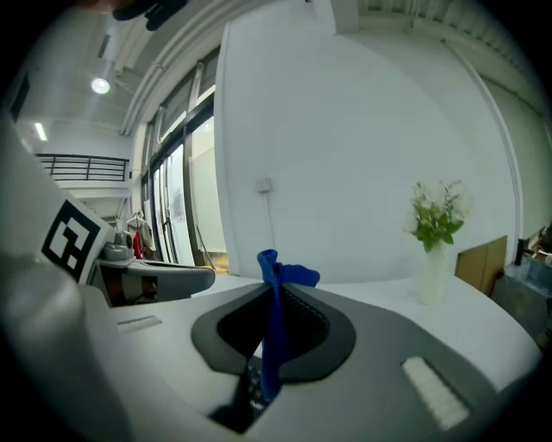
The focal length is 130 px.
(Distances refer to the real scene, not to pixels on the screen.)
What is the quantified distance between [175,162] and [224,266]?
1.810m

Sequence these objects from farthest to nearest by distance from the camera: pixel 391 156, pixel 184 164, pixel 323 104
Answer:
1. pixel 184 164
2. pixel 323 104
3. pixel 391 156

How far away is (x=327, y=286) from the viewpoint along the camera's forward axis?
1.539 feet

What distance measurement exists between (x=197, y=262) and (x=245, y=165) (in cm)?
144.5

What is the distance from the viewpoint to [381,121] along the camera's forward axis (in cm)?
45.7

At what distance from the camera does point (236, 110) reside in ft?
2.564

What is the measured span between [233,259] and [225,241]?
13.8cm

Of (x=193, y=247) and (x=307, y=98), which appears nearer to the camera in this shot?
(x=307, y=98)

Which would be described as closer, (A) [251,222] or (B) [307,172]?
(B) [307,172]

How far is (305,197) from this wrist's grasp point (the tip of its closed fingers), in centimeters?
59.0

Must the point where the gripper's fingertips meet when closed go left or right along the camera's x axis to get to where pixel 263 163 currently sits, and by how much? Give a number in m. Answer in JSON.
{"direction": "left", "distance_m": 0.079}

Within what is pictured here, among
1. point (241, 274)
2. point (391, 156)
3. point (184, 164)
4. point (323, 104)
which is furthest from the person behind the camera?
point (184, 164)

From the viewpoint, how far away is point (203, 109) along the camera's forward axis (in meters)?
1.269

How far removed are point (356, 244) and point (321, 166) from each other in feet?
1.382

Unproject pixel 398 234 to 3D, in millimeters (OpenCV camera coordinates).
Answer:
(556, 74, 477)

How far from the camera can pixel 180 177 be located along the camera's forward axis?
63.76 inches

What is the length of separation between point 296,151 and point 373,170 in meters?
0.396

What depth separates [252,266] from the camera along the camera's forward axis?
81.8cm

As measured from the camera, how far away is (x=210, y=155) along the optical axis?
137.4cm

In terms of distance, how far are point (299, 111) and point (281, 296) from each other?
0.858m

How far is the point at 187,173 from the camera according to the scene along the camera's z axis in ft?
4.926

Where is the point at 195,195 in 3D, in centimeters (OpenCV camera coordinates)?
(-107.5, -29.8, 151.8)

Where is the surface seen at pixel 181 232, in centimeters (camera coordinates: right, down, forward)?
(-143.8, 21.2, 168.0)

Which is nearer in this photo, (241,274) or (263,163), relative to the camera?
(263,163)

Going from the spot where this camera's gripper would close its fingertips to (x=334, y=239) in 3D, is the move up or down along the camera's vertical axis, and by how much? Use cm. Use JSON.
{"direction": "down", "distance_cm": 5.1}

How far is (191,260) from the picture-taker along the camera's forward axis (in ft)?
5.295

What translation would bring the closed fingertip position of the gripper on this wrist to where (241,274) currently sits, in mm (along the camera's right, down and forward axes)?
(-247, 337, 750)
